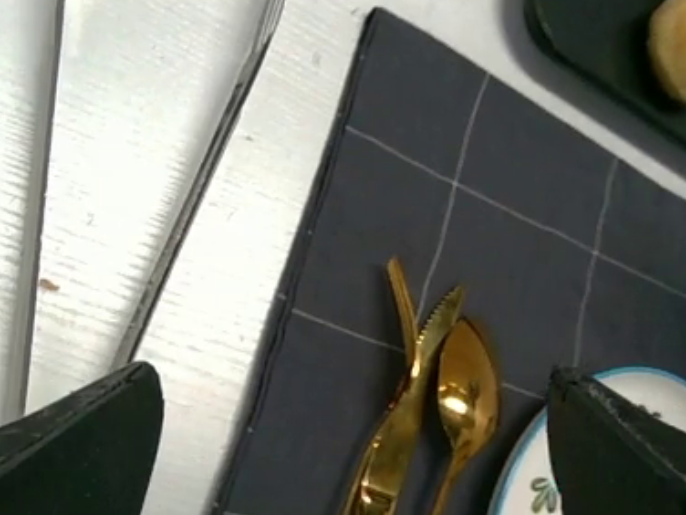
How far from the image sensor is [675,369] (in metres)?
0.41

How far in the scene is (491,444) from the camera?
340 mm

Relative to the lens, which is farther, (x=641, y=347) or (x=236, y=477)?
(x=641, y=347)

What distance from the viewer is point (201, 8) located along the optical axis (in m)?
0.31

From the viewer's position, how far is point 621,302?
397 mm

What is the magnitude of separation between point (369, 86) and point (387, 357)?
0.413 ft

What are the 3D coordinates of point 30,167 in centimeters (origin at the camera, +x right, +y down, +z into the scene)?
(-11.5, -3.3, 27.1)

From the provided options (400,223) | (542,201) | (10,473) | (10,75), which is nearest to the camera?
(10,473)

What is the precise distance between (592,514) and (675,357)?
13.35 inches

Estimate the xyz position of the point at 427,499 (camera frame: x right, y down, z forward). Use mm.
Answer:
(39, 111, 321)

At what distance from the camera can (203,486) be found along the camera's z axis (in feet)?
0.92

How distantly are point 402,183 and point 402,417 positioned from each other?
10.9 cm

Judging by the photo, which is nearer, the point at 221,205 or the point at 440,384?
the point at 221,205

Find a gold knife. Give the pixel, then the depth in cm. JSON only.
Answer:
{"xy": [382, 479], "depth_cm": 30.9}

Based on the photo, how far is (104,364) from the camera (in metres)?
0.27

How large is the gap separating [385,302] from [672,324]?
0.20 meters

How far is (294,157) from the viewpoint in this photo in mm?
319

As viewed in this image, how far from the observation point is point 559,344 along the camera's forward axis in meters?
0.37

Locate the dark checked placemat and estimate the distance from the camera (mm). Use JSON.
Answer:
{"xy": [537, 240], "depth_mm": 375}
